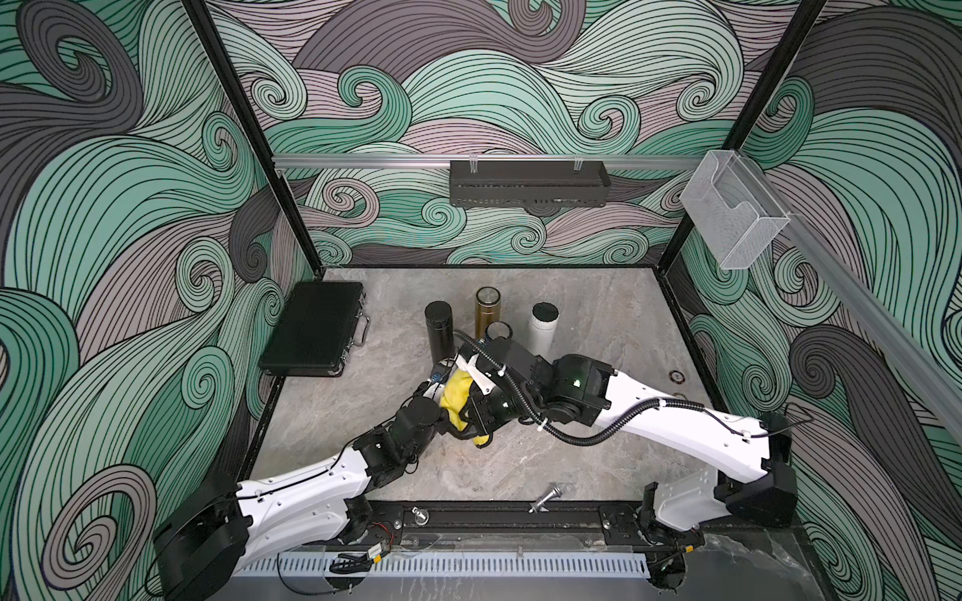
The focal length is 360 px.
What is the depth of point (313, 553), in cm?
71.6
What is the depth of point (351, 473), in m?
0.55
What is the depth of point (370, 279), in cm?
121.2
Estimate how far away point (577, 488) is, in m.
0.80
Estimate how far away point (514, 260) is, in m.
1.26
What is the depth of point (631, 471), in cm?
82.2
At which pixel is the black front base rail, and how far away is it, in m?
(445, 520), 0.761 m
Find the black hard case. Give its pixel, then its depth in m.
(319, 320), 1.023 m
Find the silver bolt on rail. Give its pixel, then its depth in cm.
(540, 505), 76.7 cm
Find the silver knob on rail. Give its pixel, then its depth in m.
(422, 518), 0.725 m
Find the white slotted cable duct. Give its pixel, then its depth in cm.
(275, 565), 70.5 cm
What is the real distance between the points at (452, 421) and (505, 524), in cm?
31.7
